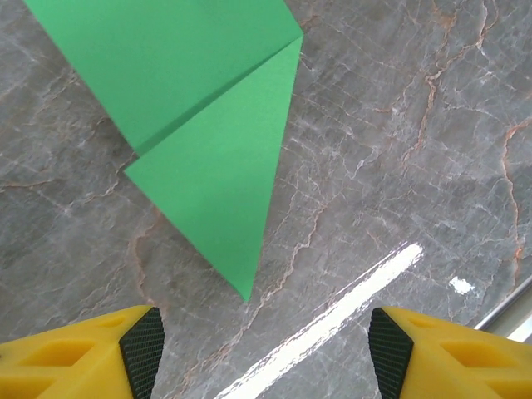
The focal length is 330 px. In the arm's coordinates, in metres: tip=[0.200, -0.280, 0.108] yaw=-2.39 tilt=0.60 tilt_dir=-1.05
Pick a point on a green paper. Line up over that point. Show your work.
Green paper: pixel (216, 166)
Going straight down, the gripper lands at: (244, 286)
Error right in the picture ~ -0.015 m
Error up in the picture ~ 0.056 m
Picture right, in the arm's axes = (cos(yaw), sin(yaw)) = (cos(-2.39), sin(-2.39)) = (-0.731, -0.683)
Picture up, in the arm's axes = (-sin(yaw), cos(yaw)) = (0.683, -0.731)
Move = error right * picture right + error up * picture up = -0.015 * (-0.731, -0.683) + 0.056 * (0.683, -0.731) = (0.049, -0.031) m
New position = tip + move = (0.200, -0.280) + (0.049, -0.031) = (0.249, -0.311) m
Length of the move = sqrt(0.049**2 + (-0.031)**2) = 0.058 m
Lined up already (within 0.02 m)? 0.058 >= 0.02, so no
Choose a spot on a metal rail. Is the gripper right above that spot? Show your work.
Metal rail: pixel (514, 320)
Going straight down, the gripper lands at: (244, 286)
Error right in the picture ~ 0.171 m
Error up in the picture ~ -0.027 m
Picture right, in the arm's axes = (cos(yaw), sin(yaw)) = (cos(-2.39), sin(-2.39)) = (-0.731, -0.683)
Picture up, in the arm's axes = (-sin(yaw), cos(yaw)) = (0.683, -0.731)
Move = error right * picture right + error up * picture up = 0.171 * (-0.731, -0.683) + (-0.027) * (0.683, -0.731) = (-0.143, -0.097) m
New position = tip + move = (0.200, -0.280) + (-0.143, -0.097) = (0.057, -0.377) m
Length of the move = sqrt((-0.143)**2 + (-0.097)**2) = 0.173 m
Lined up (within 0.02 m)? 0.173 >= 0.02, so no
